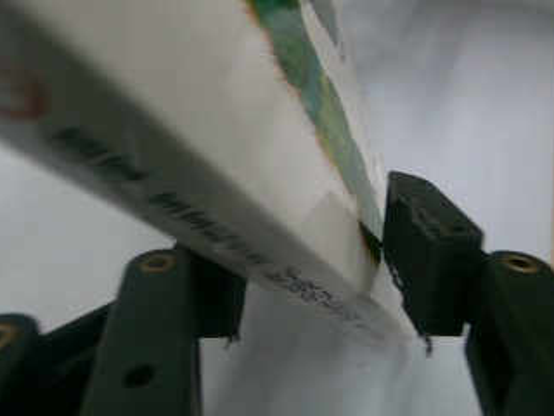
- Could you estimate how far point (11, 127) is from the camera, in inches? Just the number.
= 1.6
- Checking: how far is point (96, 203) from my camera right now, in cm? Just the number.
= 14.0
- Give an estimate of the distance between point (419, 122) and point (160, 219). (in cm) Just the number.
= 15.8
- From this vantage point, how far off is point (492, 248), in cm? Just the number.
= 14.8
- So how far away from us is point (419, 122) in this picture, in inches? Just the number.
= 7.1
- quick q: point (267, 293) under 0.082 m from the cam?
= no
